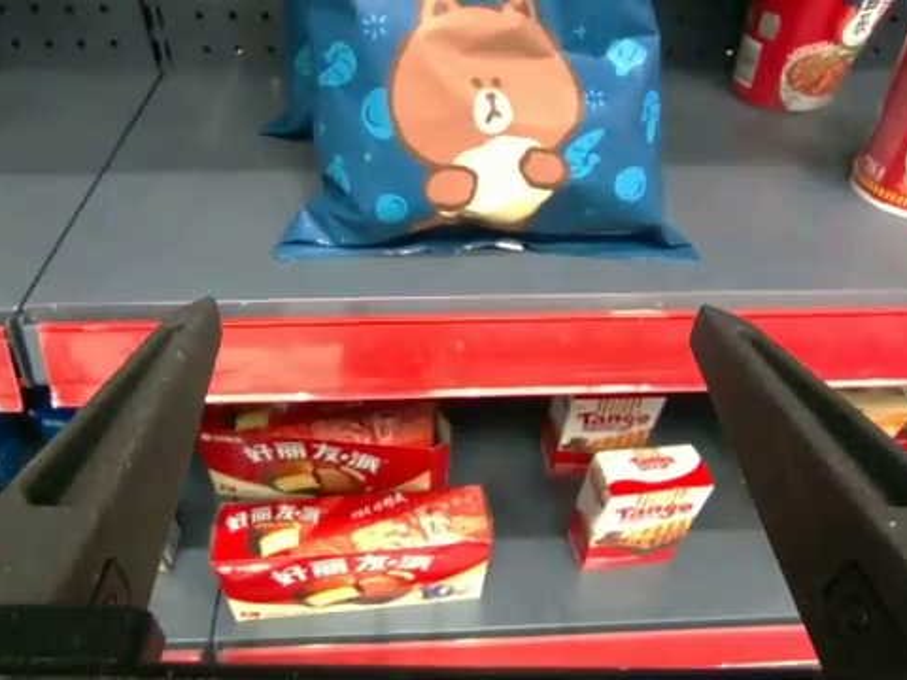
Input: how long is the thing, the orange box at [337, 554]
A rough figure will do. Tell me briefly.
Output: Somewhere around 0.24 m.
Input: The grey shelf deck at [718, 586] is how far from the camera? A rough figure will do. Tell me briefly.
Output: 0.63 m.
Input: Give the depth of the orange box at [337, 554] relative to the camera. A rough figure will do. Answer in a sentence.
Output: It's roughly 0.54 m from the lens.
